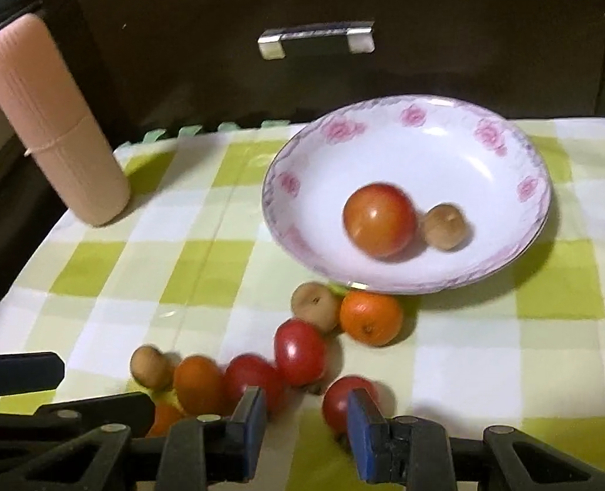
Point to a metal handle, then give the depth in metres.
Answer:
(317, 38), 0.315 metres

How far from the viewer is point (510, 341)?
8.46 inches

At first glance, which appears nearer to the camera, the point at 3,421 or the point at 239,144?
the point at 3,421

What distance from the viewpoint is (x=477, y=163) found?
0.297 metres

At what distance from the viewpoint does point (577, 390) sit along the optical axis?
0.608 feet

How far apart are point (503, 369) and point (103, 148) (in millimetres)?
330

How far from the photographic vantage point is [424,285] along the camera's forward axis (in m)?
0.215

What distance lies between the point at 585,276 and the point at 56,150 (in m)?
0.377

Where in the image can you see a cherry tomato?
(338, 403)

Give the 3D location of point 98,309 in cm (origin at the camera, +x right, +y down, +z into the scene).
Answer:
(-15.0, 4.4, 29.5)

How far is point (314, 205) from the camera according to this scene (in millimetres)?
303

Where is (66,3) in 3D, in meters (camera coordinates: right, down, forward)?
(-0.233, -0.252, 0.344)

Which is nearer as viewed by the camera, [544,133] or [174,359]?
[174,359]

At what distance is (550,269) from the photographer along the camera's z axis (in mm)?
236

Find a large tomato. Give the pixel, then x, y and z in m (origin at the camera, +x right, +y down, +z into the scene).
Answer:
[379,220], at (0.043, -0.014, 0.240)

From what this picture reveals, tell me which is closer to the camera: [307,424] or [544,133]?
[307,424]

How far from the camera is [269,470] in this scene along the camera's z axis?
0.199 meters

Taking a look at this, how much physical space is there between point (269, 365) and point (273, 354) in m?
0.028

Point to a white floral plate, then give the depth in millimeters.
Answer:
[494, 171], 285 millimeters

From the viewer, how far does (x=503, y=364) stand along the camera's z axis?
0.208 m

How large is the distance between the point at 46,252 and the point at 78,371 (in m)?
0.147

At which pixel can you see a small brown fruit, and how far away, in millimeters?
(443, 225), 244 millimeters

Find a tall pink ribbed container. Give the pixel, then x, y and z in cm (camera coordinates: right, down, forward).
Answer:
[56,124], at (-18.3, -9.6, 28.3)
